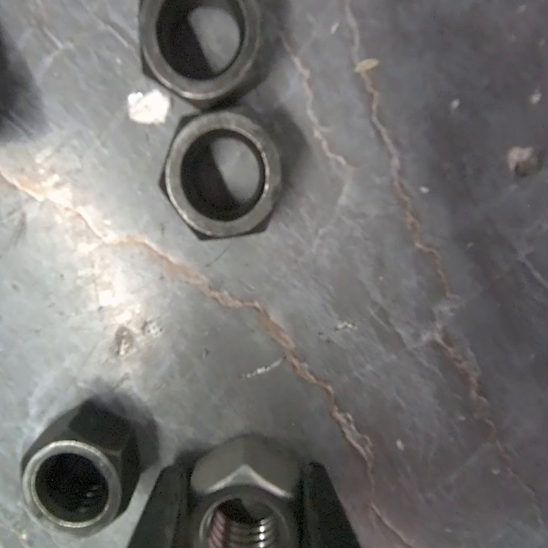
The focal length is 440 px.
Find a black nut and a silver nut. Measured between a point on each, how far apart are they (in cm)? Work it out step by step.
Black nut: at (80, 464), depth ~ 9.6 cm
Silver nut: at (245, 480), depth ~ 8.6 cm
Difference across the image ~ 3.6 cm
Depth difference = 9.6 - 8.6 = 1.0 cm
Distance = sqrt(difference across the image**2 + depth difference**2) = sqrt(3.6**2 + 1.0**2) = 3.7 cm
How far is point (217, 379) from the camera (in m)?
0.09
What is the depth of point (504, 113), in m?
0.08
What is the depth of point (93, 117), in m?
0.09
